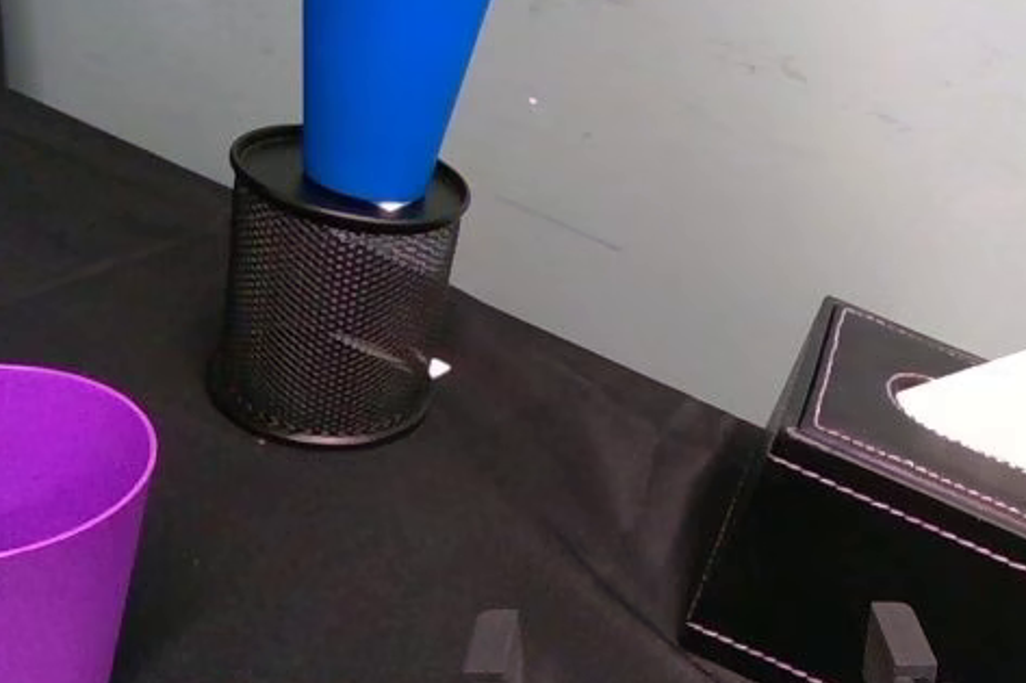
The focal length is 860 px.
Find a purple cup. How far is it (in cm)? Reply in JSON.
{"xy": [48, 456], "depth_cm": 20.1}
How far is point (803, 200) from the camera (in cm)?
65.1
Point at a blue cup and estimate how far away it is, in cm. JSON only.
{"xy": [395, 5], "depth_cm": 26.0}
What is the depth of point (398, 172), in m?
0.295
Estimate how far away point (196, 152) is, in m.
0.843
